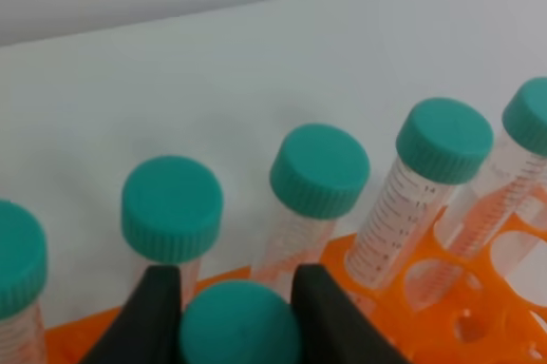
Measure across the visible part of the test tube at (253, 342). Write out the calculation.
Real size ≈ 2.0 cm
Edges: (178, 342), (301, 342)
Apparent size = 301 − 178 = 123 px
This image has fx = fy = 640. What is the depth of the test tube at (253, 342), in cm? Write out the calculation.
Distance = focal length × real size / apparent size = 640 × 2.0 / 123 = 10.4 cm
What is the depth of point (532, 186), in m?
0.183
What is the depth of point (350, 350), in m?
0.089
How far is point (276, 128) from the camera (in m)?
0.338
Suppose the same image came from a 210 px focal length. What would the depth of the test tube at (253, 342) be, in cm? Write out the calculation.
Distance = focal length × real size / apparent size = 210 × 2.0 / 123 = 3.4 cm
